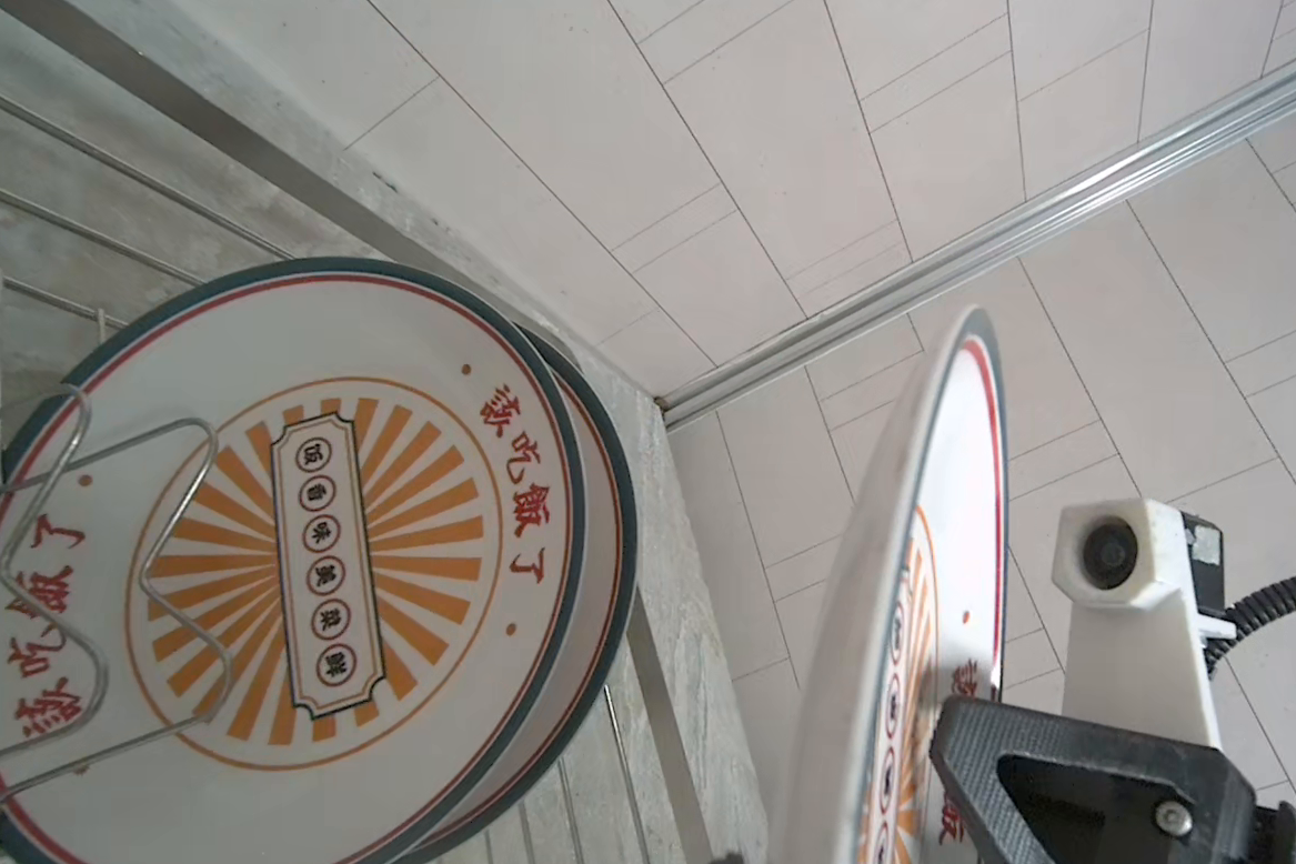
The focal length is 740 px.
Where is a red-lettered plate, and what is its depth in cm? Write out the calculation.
Pixel: (375, 544)
Opposite edges: (91, 464), (497, 763)
Size in the image = sqrt((497 - 91)**2 + (763 - 464)**2) = 504 px
Physical size ~ 14.9 cm
Distance = focal length * physical size / size in the image = 740 * 14.9 / 504 = 21.9 cm
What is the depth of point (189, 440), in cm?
22.7
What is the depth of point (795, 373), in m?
0.909
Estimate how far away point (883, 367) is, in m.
0.869
